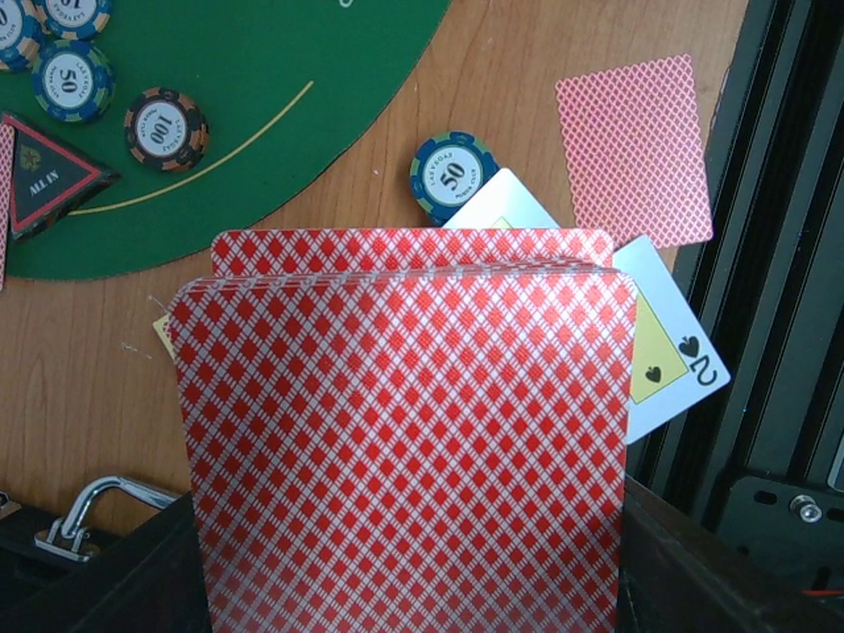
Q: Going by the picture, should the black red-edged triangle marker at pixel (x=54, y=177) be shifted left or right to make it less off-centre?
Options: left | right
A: right
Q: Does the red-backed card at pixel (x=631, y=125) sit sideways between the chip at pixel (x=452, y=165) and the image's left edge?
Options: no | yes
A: no
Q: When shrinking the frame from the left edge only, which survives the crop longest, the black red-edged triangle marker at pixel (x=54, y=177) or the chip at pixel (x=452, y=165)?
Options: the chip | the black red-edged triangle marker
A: the chip
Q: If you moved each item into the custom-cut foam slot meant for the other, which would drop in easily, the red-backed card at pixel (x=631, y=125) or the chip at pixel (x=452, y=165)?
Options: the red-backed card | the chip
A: the chip
